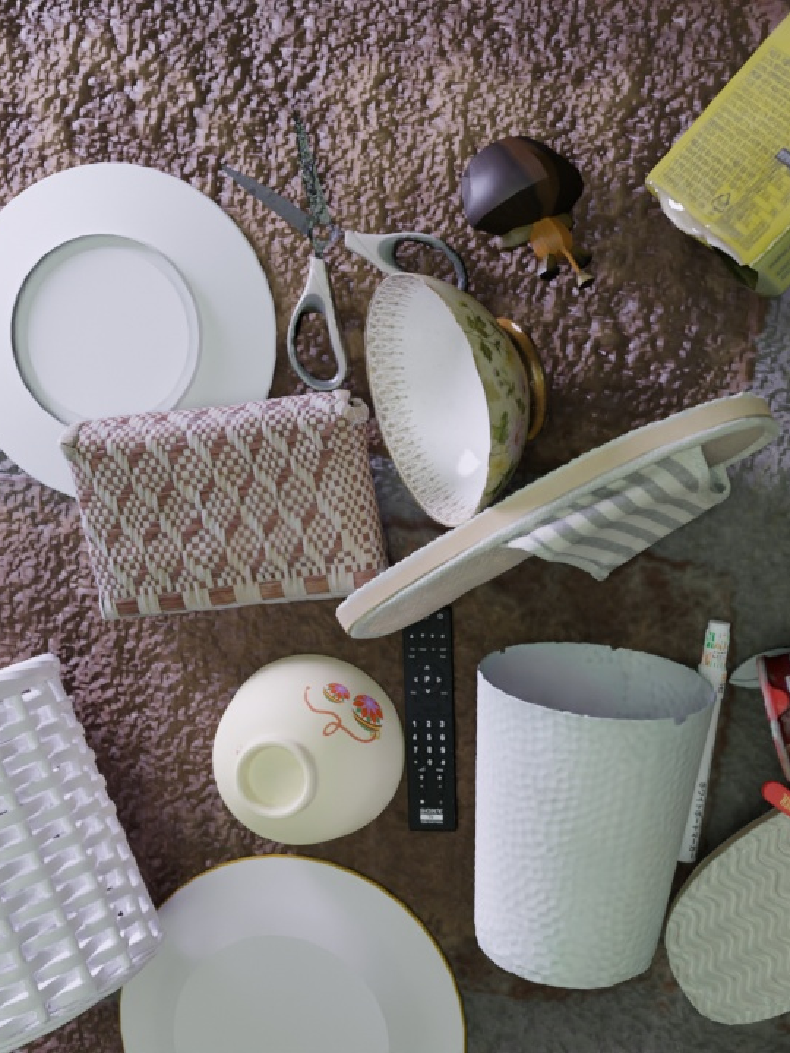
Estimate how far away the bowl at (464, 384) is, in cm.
75.6
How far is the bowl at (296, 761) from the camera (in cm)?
80.4
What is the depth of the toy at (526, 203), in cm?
75.8
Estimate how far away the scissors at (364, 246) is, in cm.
79.8
